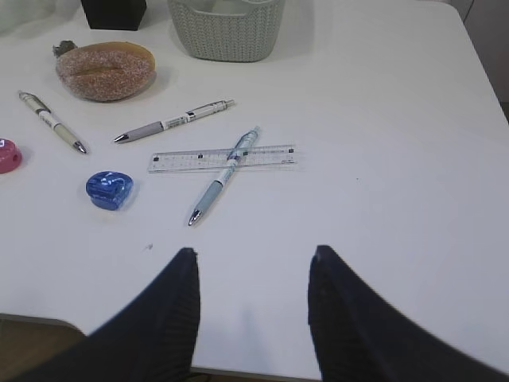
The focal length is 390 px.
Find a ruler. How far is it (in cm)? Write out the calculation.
Pixel: (264, 155)
Opposite edges: (150, 163), (295, 154)
Span in the image = √((295 − 150)² + (163 − 154)²) = 145 px
Real span ≈ 16.1 cm
Depth = focal length × real span ÷ span in the image = 390 × 16.1 ÷ 145 = 43.3 cm
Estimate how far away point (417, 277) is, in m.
0.350
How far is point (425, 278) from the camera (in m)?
0.349
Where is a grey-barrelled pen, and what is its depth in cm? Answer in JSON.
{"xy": [29, 99], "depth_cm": 47.8}
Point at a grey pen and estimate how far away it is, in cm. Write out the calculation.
Pixel: (209, 109)
Opposite edges: (115, 141), (233, 101)
Span in the image = √((233 − 115)² + (141 − 101)²) = 125 px
Real span ≈ 14.8 cm
Depth = focal length × real span ÷ span in the image = 390 × 14.8 ÷ 125 = 46.2 cm
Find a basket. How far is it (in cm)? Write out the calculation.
Pixel: (235, 31)
Opposite edges: (176, 31), (277, 31)
Span in the image = 277 − 176 = 101 px
Real span ≈ 13.3 cm
Depth = focal length × real span ÷ span in the image = 390 × 13.3 ÷ 101 = 51.4 cm
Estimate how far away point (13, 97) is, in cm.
49.2
